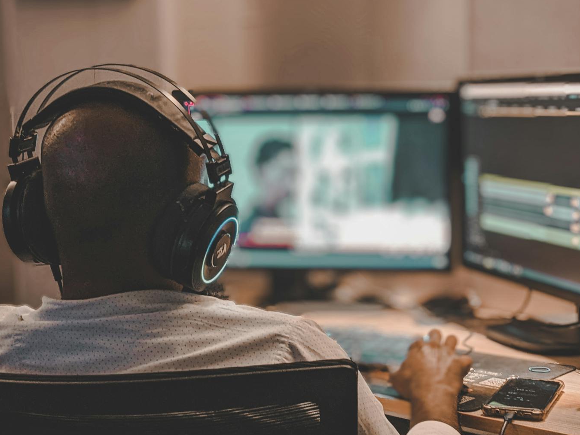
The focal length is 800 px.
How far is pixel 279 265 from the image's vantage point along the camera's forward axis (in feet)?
6.44

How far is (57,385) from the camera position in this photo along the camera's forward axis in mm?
721

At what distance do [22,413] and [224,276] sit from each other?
1347 millimetres

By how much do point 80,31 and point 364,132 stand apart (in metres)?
0.78

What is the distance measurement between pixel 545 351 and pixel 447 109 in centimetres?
65

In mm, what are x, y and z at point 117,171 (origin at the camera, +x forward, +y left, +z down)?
(877, 189, -50)

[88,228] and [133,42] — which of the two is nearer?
[88,228]

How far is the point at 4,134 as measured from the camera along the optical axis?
2156 mm

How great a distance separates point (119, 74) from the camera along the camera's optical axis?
1665 mm

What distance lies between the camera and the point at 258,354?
84 centimetres

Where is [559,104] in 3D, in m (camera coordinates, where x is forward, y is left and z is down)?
(1.44, -0.49, -0.21)

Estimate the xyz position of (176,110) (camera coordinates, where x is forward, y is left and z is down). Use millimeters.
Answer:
(905, 128, -121)

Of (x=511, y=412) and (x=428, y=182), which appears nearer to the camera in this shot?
(x=511, y=412)

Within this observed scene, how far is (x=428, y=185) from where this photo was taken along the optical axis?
1.88 m

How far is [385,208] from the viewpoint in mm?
1901

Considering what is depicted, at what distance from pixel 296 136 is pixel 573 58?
0.65m

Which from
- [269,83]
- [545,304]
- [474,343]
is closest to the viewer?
[474,343]

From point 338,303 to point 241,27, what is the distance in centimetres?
79

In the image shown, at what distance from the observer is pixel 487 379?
4.26 ft

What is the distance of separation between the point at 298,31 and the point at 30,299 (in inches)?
39.7

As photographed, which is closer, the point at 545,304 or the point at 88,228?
the point at 88,228

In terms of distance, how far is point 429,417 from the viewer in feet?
3.72

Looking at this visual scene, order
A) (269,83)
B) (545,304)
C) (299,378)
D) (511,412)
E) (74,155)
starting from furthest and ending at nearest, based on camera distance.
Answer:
(269,83) > (545,304) > (511,412) > (74,155) > (299,378)
